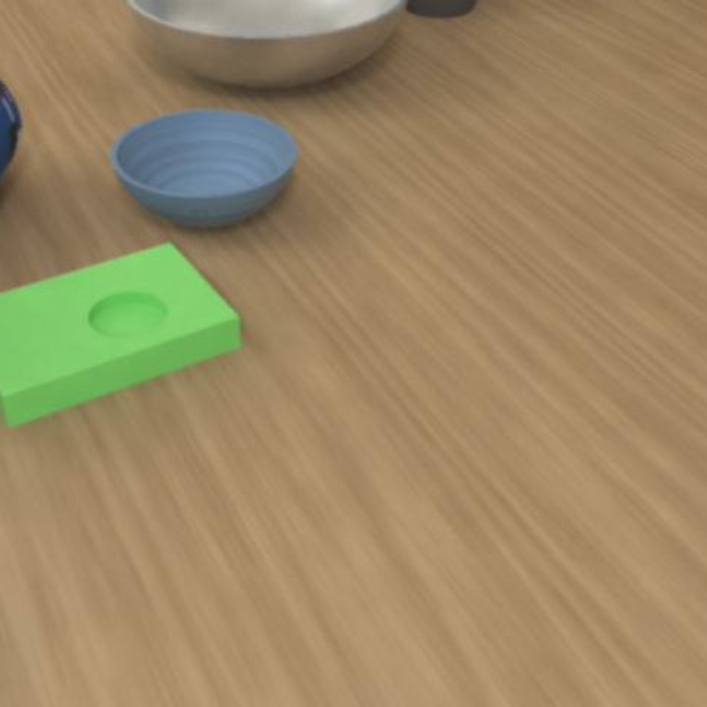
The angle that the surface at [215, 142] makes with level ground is 57 degrees.
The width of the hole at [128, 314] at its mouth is 3.1 cm.
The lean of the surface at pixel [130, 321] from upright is 90 degrees.
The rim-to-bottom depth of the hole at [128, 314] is 0.6 cm.
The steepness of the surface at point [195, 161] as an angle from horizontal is 43 degrees.
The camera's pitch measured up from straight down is 52 degrees.
